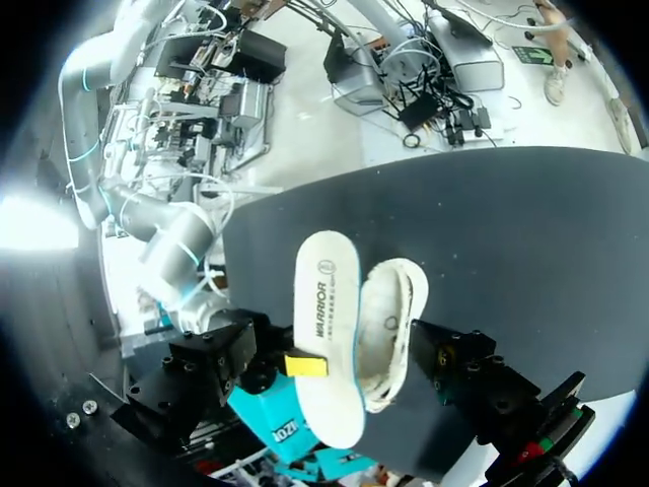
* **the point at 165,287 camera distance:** 25.5 cm.
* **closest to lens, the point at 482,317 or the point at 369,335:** The point at 482,317.
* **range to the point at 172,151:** 252.2 cm.
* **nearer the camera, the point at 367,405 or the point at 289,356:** The point at 289,356.
